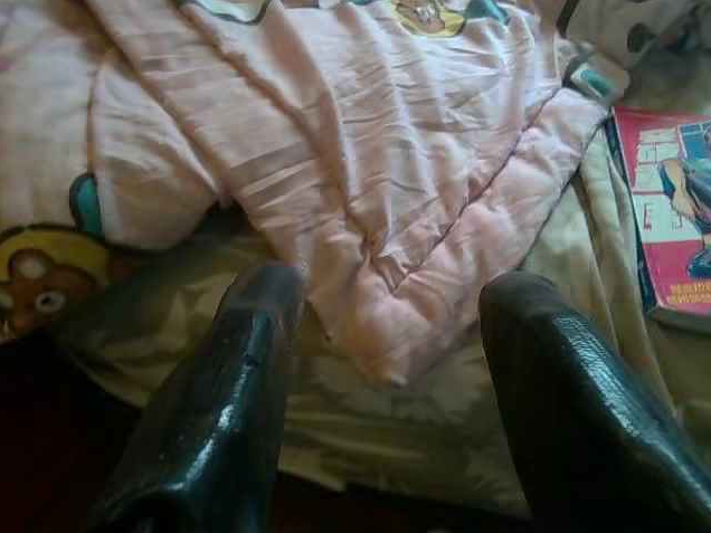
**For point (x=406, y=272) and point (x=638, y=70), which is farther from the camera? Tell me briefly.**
point (x=638, y=70)

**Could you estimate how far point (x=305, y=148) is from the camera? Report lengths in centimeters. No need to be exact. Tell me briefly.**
The depth is 28cm.

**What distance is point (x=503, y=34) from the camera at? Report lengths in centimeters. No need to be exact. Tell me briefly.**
Somewhere near 38cm.

